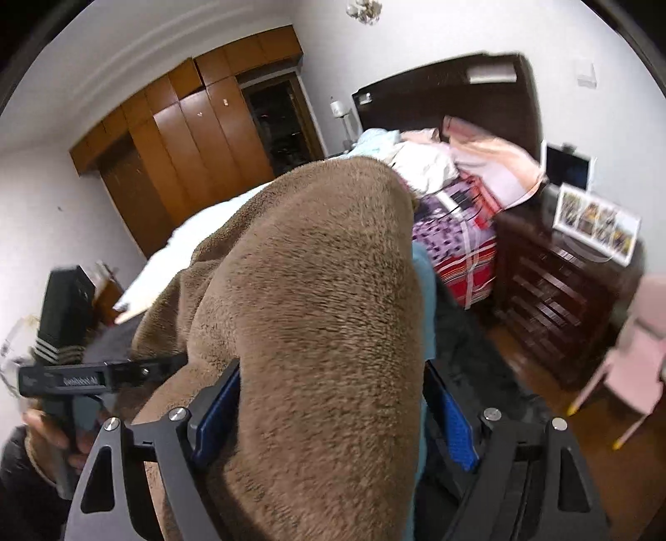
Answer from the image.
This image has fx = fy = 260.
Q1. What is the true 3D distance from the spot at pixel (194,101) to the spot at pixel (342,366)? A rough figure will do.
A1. around 3.6 metres

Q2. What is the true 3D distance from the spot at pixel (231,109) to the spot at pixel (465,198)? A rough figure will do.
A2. around 3.0 metres

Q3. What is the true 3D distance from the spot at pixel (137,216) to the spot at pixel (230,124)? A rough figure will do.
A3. around 2.1 metres

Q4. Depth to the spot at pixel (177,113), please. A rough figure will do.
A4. around 2.1 metres

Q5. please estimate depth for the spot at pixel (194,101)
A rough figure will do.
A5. around 2.1 metres

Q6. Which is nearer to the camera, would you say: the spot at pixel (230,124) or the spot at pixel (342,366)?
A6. the spot at pixel (342,366)

